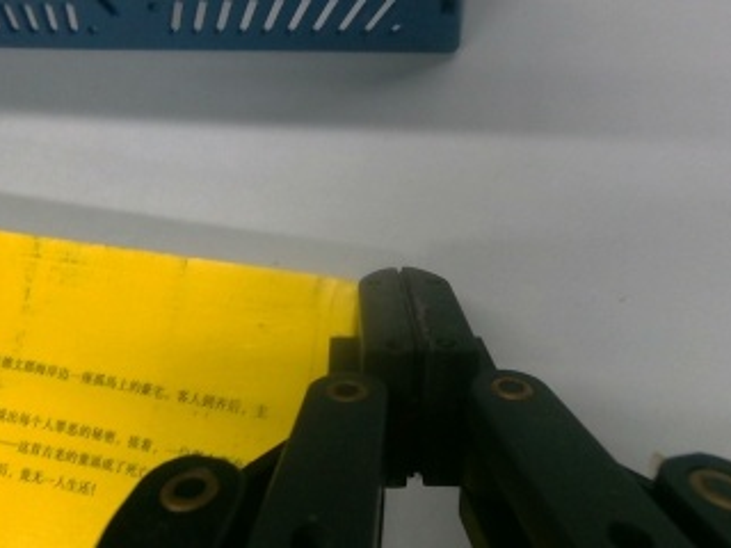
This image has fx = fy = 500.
From where this photo was taken, how far away is the cover near column 42, row 377? [centimeters] No need to be exact. Digits only.

11

does pixel column 387, row 252 exceed 6 cm in distance from the camera
True or false?

true

Could you estimate how far pixel column 492, row 259 is from the camera? [centimeters] No need to be exact. Digits only.

11

what is distance of pixel column 62, row 514 to the camera
[centimeters] No need to be exact. Digits only.

10

Which of pixel column 236, row 336 and pixel column 85, row 99 is the camera farther from?

pixel column 85, row 99

What's the distance to pixel column 266, row 74 from the camera position? [centimeters] No need to be exact. Digits only.

13

